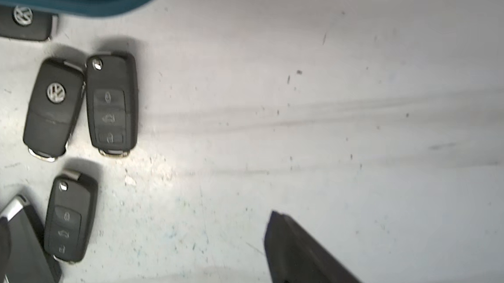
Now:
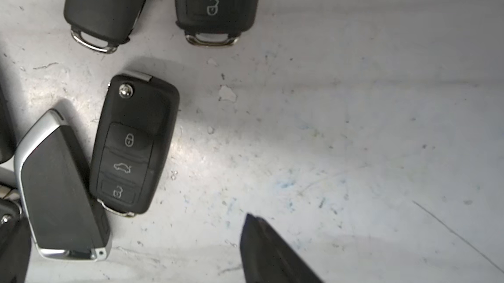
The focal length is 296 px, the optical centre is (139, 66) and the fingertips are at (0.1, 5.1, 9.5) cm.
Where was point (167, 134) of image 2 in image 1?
[92, 210]
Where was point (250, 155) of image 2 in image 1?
[147, 218]
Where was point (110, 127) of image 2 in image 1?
[54, 208]
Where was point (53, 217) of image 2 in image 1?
[20, 268]
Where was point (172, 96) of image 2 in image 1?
[93, 187]
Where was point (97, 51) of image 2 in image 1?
[45, 161]
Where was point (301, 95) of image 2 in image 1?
[173, 181]
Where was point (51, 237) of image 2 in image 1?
[19, 281]
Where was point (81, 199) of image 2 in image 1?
[39, 255]
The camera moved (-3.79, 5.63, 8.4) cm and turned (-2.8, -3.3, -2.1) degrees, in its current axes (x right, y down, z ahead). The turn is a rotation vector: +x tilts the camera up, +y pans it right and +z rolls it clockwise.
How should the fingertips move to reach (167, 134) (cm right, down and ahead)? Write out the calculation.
Match in image 1: (92, 210)
Lens distortion: small
Without the rotation = (92, 210) rotated by (2.8, 3.3, 2.1) degrees = (105, 190)
Shift in x = 105 - 167 = -62 px
Pixels from centre = 105 - 139 = -34 px
Depth = (focal length · move right - pixels from centre · move ahead) / shift = (296 · (-3.79) - (-34) · 8.4) / (-62) = (-1121.84 - (-285.6)) / (-62) = -836.24 / (-62) = 13.5 cm
Right of the camera ≈ 1.3 cm
Down from the camera ≈ 2.9 cm
From the fingertips = (right, down, depth) - fingertips = (1.3, 2.9, 13.5) - (0.1, 5.1, 9.5) = (1.2, -2.2, 4.0) cm
Would closing now pinch that exact spot? no
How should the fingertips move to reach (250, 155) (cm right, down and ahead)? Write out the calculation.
Match in image 1: (147, 218)
Lens distortion: small
Without the rotation = (147, 218) rotated by (2.8, 3.3, 2.1) degrees = (159, 201)
Shift in x = 159 - 250 = -91 px
Pixels from centre = 159 - 139 = 20 px
Depth = (focal length · move right - pixels from centre · move ahead) / shift = (296 · (-3.79) - 20 · 8.4) / (-91) = (-1121.84 - 168) / (-91) = -1289.84 / (-91) = 14.2 cm
Right of the camera ≈ 5.3 cm
Down from the camera ≈ 4.0 cm
From the fingertips = (right, down, depth) - fingertips = (5.3, 4.0, 14.2) - (0.1, 5.1, 9.5) = (5.2, -1.1, 4.7) cm
Would closing now pinch that exact spot? no
